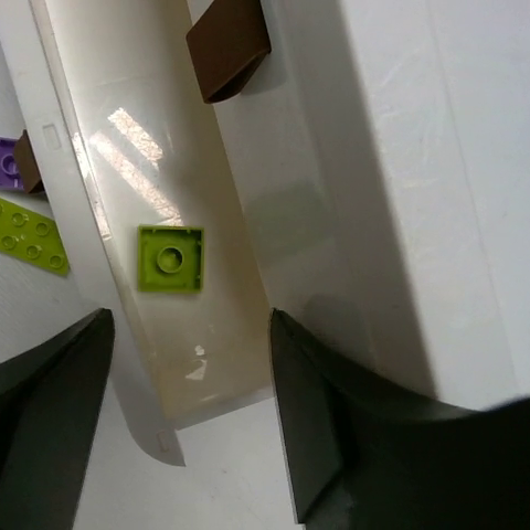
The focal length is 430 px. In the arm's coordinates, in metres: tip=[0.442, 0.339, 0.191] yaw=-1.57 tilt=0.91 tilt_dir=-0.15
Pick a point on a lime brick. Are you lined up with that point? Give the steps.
Lime brick: pixel (170, 258)
Going straight down, the gripper lands at: (170, 304)
Gap right in the picture ~ -0.001 m
Gap up in the picture ~ 0.023 m
Picture right, in the arm's axes = (cos(yaw), sin(yaw)) = (cos(-1.57), sin(-1.57)) = (0.001, -1.000)
Picture up, in the arm's axes = (-sin(yaw), cos(yaw)) = (1.000, 0.001)
Move = gap right * picture right + gap up * picture up = -0.001 * (0.001, -1.000) + 0.023 * (1.000, 0.001) = (0.023, 0.001) m
New position = tip + move = (0.442, 0.339) + (0.023, 0.001) = (0.465, 0.340) m
Distance to move = sqrt(0.023**2 + 0.001**2) = 0.023 m
Lined up (within 0.02 m)? 0.023 >= 0.02, so no
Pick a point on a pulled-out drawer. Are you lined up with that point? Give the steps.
Pulled-out drawer: pixel (131, 133)
Going straight down, the gripper lands at: (170, 304)
Gap right in the picture ~ -0.020 m
Gap up in the picture ~ 0.088 m
Picture right, in the arm's axes = (cos(yaw), sin(yaw)) = (cos(-1.57), sin(-1.57)) = (0.001, -1.000)
Picture up, in the arm's axes = (-sin(yaw), cos(yaw)) = (1.000, 0.001)
Move = gap right * picture right + gap up * picture up = -0.020 * (0.001, -1.000) + 0.088 * (1.000, 0.001) = (0.088, 0.020) m
New position = tip + move = (0.442, 0.339) + (0.088, 0.020) = (0.530, 0.359) m
Distance to move = sqrt(0.088**2 + 0.020**2) = 0.090 m
Lined up (within 0.02 m)? 0.090 >= 0.02, so no
